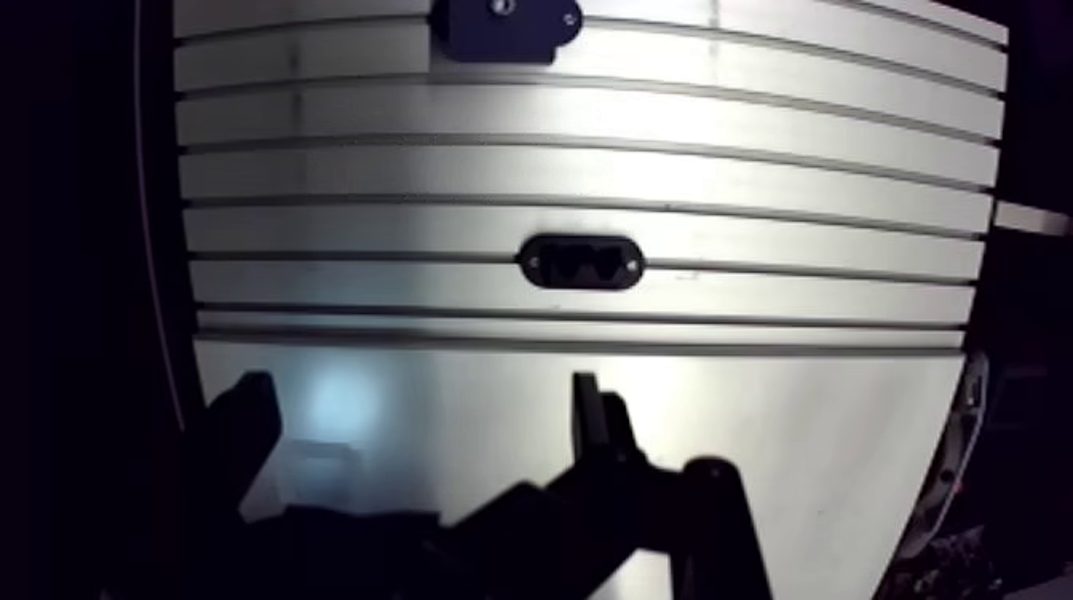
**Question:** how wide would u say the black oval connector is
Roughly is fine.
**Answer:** Just about 0.04 meters.

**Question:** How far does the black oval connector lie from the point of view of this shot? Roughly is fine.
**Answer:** Around 0.50 meters.

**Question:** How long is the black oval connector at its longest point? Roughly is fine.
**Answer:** I'd guess 0.11 meters.

